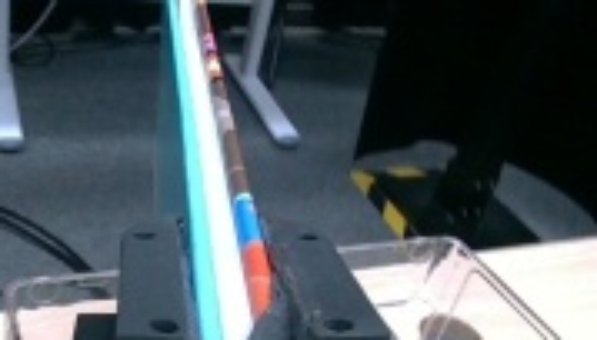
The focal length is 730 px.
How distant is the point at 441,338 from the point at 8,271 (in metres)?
1.117

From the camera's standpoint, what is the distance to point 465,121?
172.0 centimetres

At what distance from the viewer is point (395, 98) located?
168.2cm

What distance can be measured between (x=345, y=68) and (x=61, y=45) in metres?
0.971

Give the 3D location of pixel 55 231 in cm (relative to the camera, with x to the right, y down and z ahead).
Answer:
(-51.2, 12.7, 146.6)

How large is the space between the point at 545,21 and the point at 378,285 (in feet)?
4.054

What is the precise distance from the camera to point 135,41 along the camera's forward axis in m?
2.397

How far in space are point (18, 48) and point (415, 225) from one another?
4.209ft

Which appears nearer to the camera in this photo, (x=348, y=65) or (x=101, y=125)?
(x=101, y=125)

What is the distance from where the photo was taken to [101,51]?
2271 millimetres

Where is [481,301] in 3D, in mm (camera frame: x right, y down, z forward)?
(91, 68, 388)

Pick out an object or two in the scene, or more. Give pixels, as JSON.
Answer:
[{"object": "book", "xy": [218, 125]}]

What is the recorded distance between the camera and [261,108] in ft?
7.000

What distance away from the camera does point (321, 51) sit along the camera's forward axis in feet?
8.825

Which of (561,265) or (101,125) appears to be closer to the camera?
(561,265)

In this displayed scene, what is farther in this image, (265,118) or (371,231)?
(265,118)

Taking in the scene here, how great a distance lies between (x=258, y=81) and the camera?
2.244m

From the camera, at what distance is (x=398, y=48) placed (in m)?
1.611
